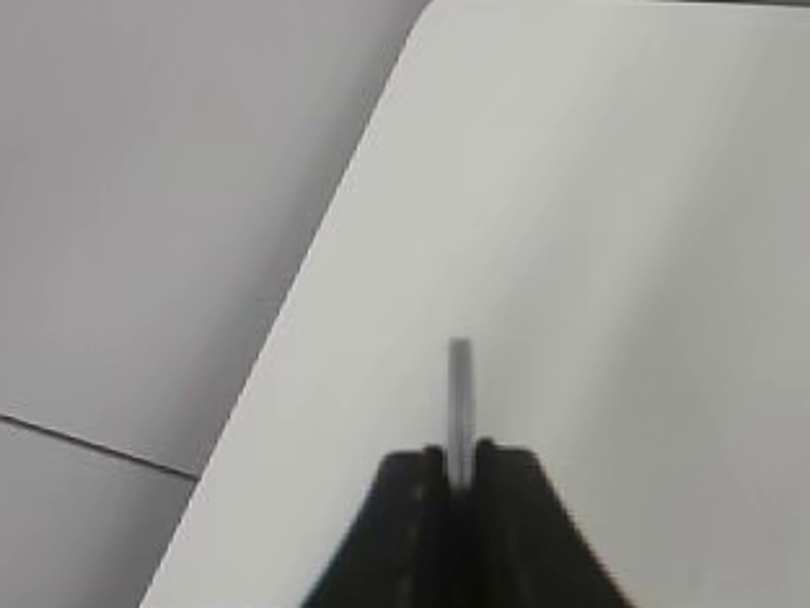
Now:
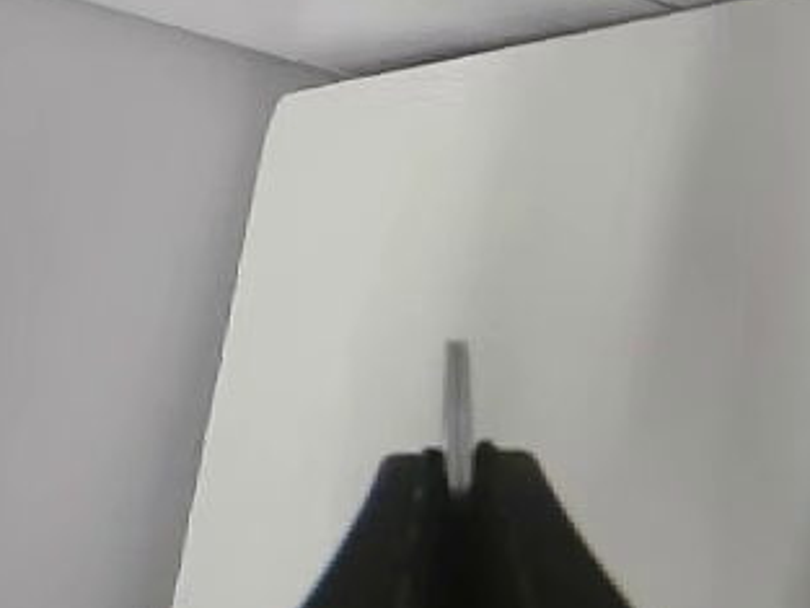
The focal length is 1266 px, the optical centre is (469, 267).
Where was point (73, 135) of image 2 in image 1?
out of view
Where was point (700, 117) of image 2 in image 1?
out of view
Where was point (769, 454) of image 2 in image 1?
out of view
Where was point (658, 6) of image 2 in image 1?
out of view
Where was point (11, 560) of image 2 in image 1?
[66, 373]
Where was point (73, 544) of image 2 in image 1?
[127, 374]
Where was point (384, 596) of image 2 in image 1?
on the gripper
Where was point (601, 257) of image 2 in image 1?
[770, 235]
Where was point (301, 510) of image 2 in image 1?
[371, 401]
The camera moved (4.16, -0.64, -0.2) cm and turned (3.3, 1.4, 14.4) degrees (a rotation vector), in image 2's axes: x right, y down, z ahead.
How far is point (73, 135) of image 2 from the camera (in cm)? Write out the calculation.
Same point in image 1: out of view, so can't triangulate
Depth by eye ≈ 78.5 cm
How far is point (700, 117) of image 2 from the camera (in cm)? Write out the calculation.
Same point in image 1: out of view, so can't triangulate
Depth by eye ≈ 38.3 cm
